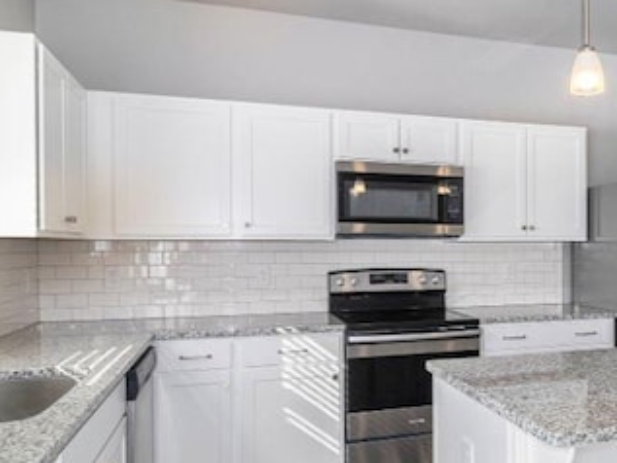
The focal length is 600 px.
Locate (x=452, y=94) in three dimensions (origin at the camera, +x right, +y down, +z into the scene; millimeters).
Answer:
(977, -926, 3983)

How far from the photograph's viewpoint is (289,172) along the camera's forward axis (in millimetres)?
3474

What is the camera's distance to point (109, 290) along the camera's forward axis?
3.65 meters

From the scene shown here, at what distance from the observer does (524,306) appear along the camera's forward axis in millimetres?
3899

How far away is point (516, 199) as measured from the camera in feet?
12.1

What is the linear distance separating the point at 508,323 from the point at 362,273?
3.12ft

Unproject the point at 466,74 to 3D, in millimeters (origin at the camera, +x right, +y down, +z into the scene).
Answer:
(1077, -1068, 4005)

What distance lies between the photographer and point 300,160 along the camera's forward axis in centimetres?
348

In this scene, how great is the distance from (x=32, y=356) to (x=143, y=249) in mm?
1189

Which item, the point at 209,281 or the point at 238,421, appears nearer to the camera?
the point at 238,421

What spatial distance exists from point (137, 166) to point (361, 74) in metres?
1.47

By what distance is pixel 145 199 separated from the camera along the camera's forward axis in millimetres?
3394

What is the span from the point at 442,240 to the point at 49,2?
2571mm

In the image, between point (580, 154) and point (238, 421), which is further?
point (580, 154)

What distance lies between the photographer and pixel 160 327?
330 cm

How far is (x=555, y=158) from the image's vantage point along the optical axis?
371 cm

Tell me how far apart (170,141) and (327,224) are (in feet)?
3.06

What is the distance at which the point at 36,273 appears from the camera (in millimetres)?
3572

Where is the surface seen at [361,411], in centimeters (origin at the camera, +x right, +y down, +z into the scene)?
(29, 96, 320)

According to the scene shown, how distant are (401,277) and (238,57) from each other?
1.66 m
